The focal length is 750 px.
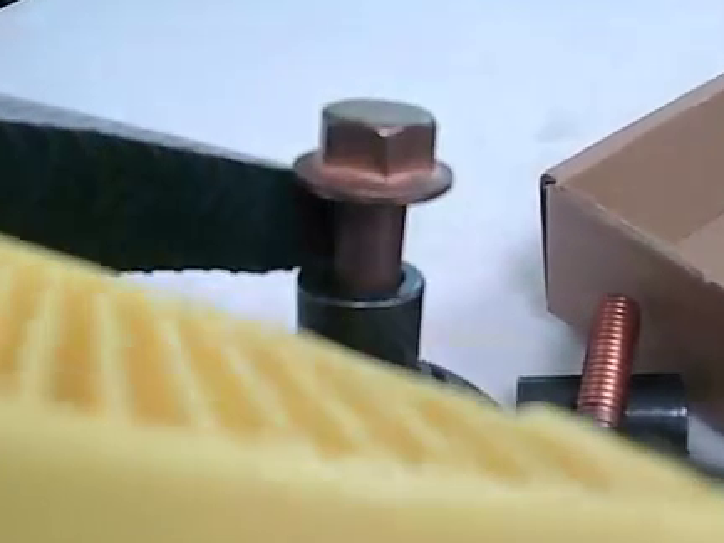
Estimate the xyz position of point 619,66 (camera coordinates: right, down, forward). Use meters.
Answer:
(0.113, -0.090, 0.331)

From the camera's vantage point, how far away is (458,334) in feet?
0.67

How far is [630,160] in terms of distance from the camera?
0.592 ft

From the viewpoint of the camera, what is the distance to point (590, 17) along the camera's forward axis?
0.38m

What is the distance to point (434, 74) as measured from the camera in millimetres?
359

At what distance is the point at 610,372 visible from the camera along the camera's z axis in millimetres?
148

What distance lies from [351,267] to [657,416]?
0.230ft

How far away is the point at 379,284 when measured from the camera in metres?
0.12

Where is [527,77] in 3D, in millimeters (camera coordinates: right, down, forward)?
(74, -87, 339)

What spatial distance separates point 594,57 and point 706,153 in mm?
164

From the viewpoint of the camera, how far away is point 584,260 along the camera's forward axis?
0.555 ft

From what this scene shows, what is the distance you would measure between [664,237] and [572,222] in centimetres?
4.7

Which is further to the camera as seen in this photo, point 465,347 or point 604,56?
point 604,56

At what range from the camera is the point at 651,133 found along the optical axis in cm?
18.1

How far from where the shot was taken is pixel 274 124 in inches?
13.68

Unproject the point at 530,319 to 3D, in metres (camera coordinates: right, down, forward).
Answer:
(0.045, 0.013, 0.202)

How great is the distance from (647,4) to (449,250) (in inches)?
8.89

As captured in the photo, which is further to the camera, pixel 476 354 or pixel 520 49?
pixel 520 49

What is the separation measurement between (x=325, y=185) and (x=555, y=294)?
0.292ft

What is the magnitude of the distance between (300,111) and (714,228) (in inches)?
8.02
